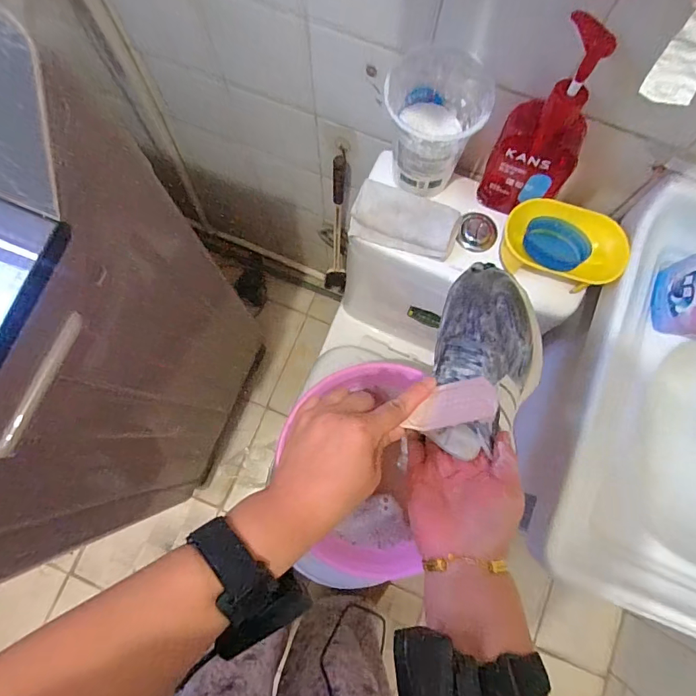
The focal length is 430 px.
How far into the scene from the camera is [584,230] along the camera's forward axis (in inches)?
22.07

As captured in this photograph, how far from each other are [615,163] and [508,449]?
1.423 feet

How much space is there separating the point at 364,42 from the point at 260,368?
93.9 cm

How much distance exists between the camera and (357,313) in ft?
3.066

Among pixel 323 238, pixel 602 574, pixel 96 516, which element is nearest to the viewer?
pixel 602 574

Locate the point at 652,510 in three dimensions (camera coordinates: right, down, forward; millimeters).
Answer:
(393, 210, 558)

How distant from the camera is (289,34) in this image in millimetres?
574

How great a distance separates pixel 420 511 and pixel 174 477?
80.2cm

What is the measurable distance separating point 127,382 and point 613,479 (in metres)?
0.817

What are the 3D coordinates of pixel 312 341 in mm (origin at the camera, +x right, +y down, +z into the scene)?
(-111, -19, 1334)

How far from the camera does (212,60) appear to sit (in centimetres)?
67.2

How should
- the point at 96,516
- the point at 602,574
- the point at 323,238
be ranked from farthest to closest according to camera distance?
the point at 323,238 > the point at 96,516 > the point at 602,574

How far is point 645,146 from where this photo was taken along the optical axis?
525mm

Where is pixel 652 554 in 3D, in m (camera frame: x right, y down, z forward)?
(0.357, 0.242, 0.507)

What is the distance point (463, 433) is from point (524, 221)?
1.017ft

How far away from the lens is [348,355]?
2.849 ft

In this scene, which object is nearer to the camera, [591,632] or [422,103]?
[422,103]

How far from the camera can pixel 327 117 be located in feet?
2.224

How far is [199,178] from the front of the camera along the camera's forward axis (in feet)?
3.744

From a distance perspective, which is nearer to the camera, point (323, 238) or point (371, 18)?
point (371, 18)

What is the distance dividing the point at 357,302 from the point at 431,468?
57.6 centimetres

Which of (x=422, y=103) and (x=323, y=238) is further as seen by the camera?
(x=323, y=238)

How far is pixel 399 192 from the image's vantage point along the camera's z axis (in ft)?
1.955
